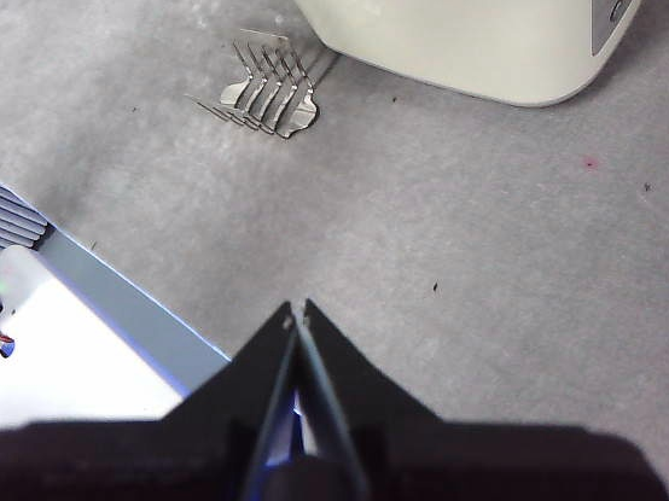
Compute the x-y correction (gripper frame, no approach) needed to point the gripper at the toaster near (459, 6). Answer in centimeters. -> Right 9.3 cm; up 6.7 cm
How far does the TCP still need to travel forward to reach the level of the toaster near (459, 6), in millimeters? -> Roughly 236 mm
